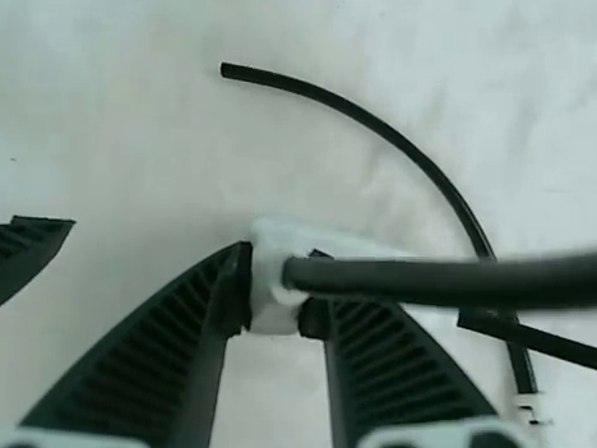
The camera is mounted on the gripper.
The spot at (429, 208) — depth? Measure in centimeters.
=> 14.9
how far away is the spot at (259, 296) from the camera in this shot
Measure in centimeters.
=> 12.7
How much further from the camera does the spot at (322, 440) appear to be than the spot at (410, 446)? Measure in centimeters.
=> 8.0
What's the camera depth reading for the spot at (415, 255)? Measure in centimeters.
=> 15.0
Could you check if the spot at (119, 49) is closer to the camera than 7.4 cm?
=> no
